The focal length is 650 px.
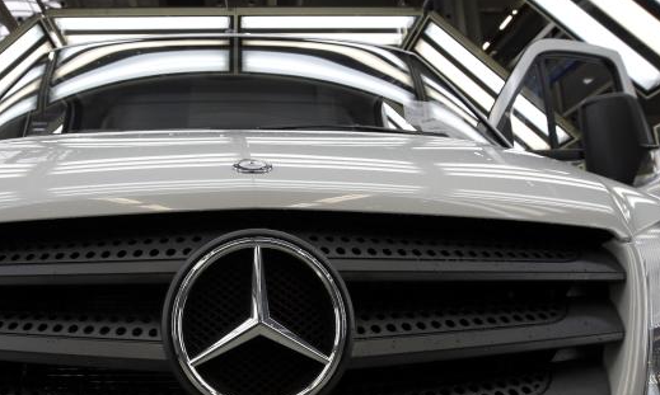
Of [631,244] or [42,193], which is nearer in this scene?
[42,193]

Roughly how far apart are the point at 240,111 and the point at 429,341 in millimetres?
1344

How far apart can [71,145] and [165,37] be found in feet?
3.80

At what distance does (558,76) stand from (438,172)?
28.5ft

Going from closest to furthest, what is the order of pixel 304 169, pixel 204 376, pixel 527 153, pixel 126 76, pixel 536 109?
pixel 204 376
pixel 304 169
pixel 527 153
pixel 126 76
pixel 536 109

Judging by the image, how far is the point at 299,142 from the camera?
1.52m

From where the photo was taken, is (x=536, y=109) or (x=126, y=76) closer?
(x=126, y=76)

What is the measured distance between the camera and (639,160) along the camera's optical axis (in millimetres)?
1909

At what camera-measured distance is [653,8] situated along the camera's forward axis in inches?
174

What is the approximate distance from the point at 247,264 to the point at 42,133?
135cm

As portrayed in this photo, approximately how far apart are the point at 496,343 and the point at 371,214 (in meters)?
0.32

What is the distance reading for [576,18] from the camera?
15.8 ft

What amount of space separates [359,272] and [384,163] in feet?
1.01

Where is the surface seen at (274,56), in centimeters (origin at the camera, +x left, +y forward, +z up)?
(23, 255, 56)

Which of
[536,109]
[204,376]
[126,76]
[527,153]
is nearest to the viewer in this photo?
[204,376]

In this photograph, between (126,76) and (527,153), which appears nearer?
(527,153)

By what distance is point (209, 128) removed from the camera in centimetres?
201

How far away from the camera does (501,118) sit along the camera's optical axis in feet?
8.16

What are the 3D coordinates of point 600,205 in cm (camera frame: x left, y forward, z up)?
(-53, 137, -1)

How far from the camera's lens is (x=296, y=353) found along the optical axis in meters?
0.99

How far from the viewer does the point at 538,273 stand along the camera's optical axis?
1286 mm

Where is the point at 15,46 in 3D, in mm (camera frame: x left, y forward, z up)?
(2493, 4858, 1205)

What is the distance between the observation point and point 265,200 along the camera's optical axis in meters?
1.10
